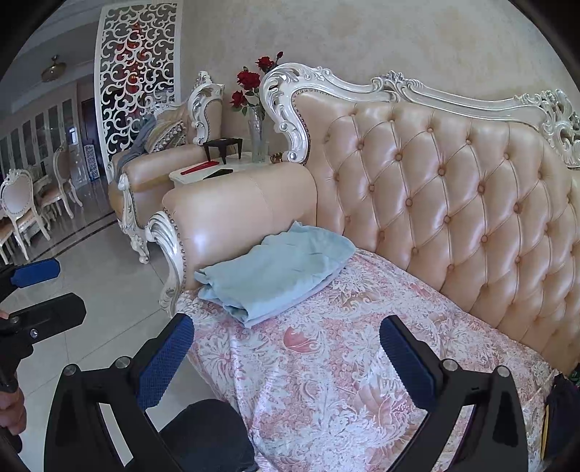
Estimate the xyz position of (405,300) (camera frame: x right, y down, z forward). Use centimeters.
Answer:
(29.1, 12.2, 48.0)

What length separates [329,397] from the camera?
0.297m

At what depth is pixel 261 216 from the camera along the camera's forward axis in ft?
2.015

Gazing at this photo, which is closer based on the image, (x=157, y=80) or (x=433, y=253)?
(x=433, y=253)

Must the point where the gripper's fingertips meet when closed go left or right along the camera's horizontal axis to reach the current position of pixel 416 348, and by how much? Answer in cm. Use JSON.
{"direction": "right", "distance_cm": 5.2}

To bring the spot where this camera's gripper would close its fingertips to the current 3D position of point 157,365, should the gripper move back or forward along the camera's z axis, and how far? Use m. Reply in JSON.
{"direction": "back", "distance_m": 0.063}

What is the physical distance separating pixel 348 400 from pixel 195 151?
138.3 centimetres

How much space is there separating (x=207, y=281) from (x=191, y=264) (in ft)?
0.322

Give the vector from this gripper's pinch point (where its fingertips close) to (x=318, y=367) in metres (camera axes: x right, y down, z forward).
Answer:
(0.054, 0.165, 0.214)

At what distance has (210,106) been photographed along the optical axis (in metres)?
1.113

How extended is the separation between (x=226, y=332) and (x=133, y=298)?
37.70 inches

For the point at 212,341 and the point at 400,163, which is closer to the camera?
the point at 212,341

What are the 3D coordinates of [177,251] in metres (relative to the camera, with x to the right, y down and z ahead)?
(-0.273, 0.004, 0.510)

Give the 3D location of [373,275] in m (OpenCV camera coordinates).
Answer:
(0.232, 0.066, 0.557)

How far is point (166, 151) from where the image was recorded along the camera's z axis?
1.092 m

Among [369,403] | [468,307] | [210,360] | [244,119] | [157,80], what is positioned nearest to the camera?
[369,403]

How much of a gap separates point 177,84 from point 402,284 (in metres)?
2.465

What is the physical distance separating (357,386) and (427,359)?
1.029ft

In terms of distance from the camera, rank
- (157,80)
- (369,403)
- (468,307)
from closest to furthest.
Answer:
(369,403), (468,307), (157,80)

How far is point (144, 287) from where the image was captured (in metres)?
1.085

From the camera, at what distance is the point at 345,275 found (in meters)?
0.560

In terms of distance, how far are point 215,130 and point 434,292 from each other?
147.5cm

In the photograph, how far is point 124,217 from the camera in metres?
1.032

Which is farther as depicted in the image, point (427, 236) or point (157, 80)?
point (157, 80)

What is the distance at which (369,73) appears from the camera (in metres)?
0.686

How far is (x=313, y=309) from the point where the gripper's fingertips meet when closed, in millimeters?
345

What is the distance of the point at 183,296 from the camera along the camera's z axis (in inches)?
20.19
